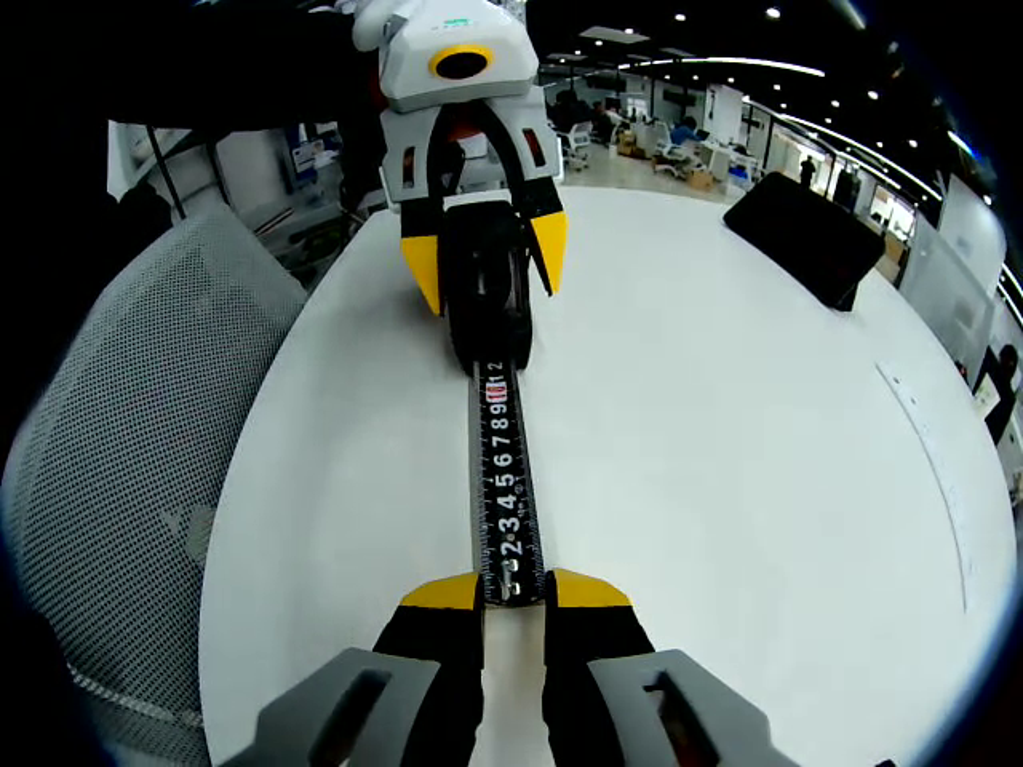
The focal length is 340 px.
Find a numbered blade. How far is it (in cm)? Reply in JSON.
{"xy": [509, 531], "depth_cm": 12.6}
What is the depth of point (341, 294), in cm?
28.5
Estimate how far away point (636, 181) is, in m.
2.73
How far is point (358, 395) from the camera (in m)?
0.20
